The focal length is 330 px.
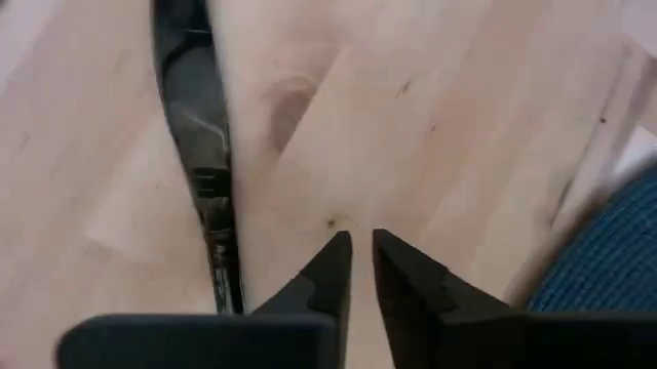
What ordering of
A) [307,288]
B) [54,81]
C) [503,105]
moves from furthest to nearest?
[503,105] > [54,81] > [307,288]

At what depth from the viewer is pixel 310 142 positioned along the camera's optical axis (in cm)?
12.4

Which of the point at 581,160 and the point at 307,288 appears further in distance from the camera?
the point at 581,160

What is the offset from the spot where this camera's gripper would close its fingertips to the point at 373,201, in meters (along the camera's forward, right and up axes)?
(0.019, 0.006, 0.014)

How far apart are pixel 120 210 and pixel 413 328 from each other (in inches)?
3.99

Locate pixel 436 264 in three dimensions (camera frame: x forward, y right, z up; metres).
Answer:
(0.078, 0.025, -0.018)

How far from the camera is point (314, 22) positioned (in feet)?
0.406

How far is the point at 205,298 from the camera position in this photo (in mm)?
118

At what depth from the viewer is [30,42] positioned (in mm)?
107

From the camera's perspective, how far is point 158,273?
0.377ft

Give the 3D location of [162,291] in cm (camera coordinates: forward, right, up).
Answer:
(11.5, -5.9, -3.6)

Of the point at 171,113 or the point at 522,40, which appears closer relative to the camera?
the point at 171,113

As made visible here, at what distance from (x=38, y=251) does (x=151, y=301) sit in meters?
0.039

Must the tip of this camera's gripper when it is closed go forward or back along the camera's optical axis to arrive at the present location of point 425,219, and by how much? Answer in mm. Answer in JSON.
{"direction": "forward", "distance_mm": 23}

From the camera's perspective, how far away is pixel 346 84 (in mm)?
126

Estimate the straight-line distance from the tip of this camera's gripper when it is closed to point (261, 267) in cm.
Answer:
3.9

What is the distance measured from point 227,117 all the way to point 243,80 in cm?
1.5

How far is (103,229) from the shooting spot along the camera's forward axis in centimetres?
11.2

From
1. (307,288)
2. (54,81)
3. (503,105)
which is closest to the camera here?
(307,288)

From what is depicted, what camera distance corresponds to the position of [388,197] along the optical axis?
12.9 centimetres

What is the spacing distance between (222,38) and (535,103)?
0.424ft

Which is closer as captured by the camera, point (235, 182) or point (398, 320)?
point (398, 320)

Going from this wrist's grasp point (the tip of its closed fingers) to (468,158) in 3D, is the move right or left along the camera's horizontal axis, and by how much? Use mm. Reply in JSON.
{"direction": "right", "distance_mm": 46}

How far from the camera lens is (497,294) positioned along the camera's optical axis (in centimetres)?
13.8

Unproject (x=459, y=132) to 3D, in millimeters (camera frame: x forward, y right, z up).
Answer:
(134, 52, 22)

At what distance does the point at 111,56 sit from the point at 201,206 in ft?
0.193
